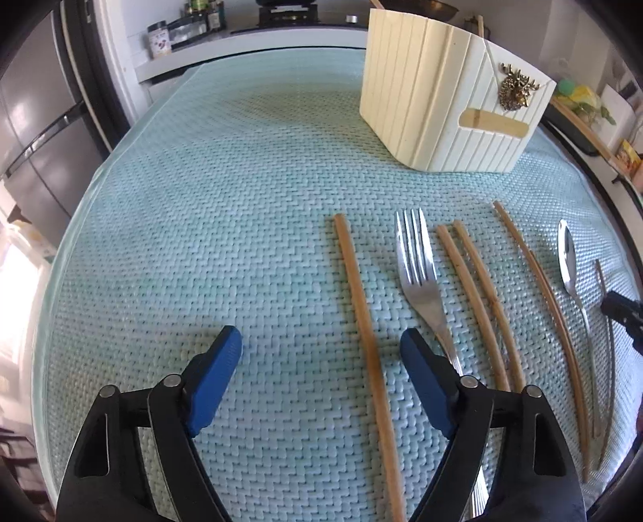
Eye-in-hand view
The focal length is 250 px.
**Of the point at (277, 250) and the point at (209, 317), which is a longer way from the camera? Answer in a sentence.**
Between the point at (277, 250) and the point at (209, 317), the more distant from the lens is the point at (277, 250).

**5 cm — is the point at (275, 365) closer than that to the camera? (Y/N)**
N.

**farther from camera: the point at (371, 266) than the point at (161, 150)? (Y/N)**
N.

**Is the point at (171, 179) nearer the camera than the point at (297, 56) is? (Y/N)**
Y.

